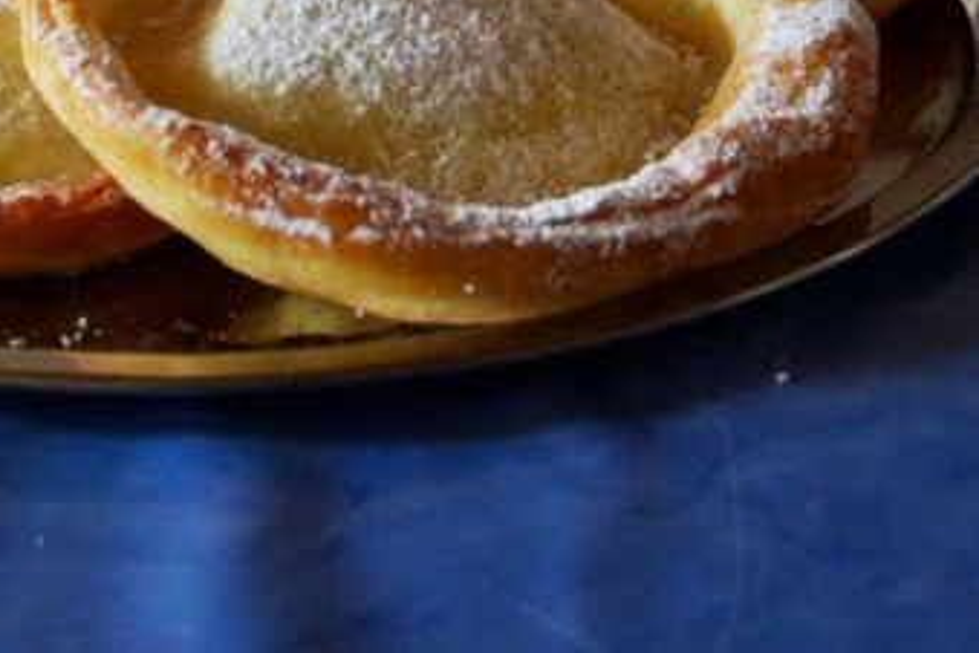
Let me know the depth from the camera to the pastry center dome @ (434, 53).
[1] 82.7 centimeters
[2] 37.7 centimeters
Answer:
2
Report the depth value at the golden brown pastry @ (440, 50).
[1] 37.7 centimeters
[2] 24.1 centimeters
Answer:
1
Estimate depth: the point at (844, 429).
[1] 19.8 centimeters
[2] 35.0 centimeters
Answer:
2
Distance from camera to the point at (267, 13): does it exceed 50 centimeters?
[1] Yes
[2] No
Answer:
2
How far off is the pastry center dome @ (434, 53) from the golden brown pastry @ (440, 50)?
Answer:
0.1 centimeters
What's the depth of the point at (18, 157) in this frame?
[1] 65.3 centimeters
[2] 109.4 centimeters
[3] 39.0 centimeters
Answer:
3
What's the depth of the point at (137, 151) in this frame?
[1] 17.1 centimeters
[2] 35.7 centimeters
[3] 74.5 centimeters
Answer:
2
